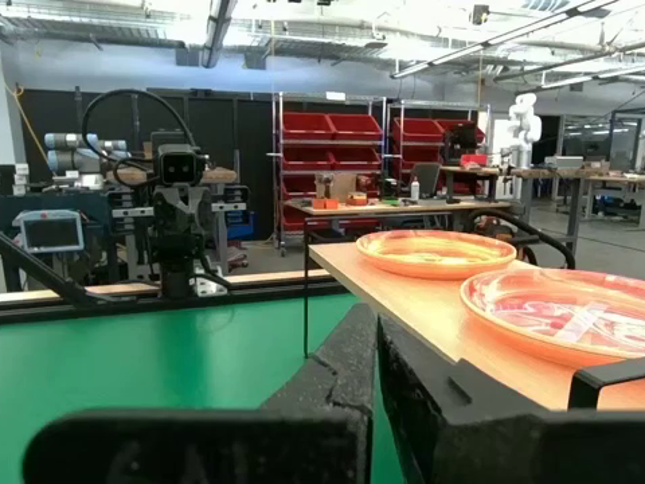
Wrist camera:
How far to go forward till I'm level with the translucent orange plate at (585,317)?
14.0 cm
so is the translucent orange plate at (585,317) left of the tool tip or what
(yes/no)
No
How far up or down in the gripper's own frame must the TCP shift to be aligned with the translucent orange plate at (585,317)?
Down: 8.2 cm
